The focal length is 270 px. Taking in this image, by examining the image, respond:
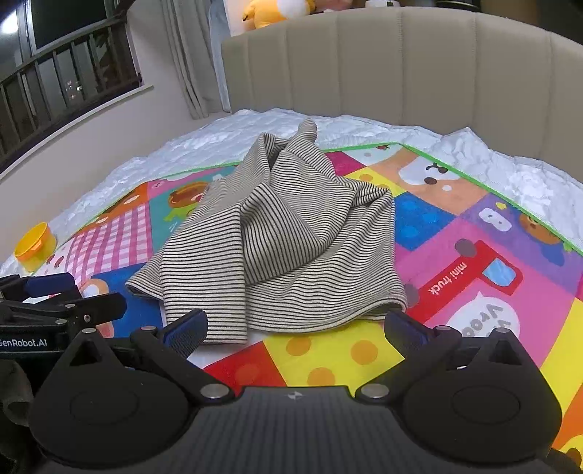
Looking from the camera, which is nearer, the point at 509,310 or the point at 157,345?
the point at 157,345

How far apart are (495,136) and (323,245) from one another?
23.09 inches

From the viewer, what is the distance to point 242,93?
907 millimetres

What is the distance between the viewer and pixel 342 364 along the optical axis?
0.20 meters

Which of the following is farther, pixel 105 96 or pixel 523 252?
pixel 105 96

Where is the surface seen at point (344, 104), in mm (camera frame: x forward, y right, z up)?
(693, 134, 421)

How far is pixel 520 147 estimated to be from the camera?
18.40 inches

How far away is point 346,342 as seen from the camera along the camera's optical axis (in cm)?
21.3

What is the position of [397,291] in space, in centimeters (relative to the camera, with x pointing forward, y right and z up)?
(21.6, 8.3, -3.0)

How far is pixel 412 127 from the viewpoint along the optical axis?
1.978 feet

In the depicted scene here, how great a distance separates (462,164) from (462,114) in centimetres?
20.4

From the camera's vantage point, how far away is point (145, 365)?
75 mm

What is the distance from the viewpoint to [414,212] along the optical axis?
34.3cm

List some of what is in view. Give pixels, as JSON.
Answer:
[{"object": "yellow cup", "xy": [35, 246]}]

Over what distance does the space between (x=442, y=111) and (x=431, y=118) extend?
0.03 m

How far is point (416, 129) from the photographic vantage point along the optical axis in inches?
23.28

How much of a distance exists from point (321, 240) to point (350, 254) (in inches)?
1.20

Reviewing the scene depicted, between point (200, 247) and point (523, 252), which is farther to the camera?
point (523, 252)
